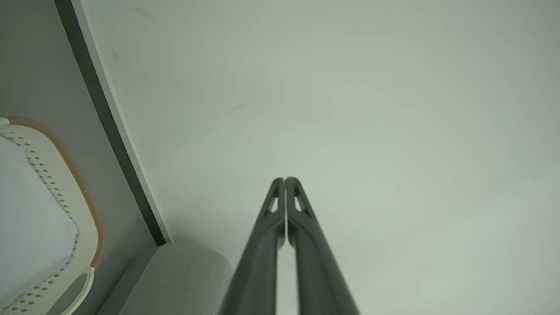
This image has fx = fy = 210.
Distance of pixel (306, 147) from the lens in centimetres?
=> Roughly 59.9 centimetres from the viewpoint.
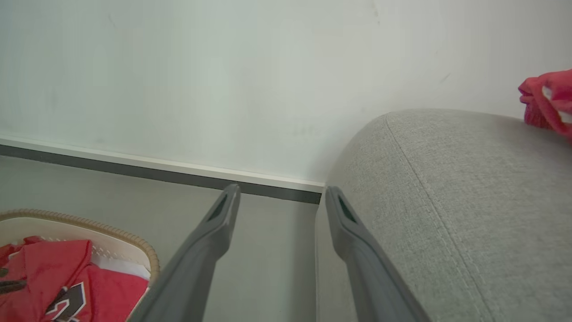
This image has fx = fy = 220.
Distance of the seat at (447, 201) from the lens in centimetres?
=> Roughly 14.9 centimetres from the viewpoint.
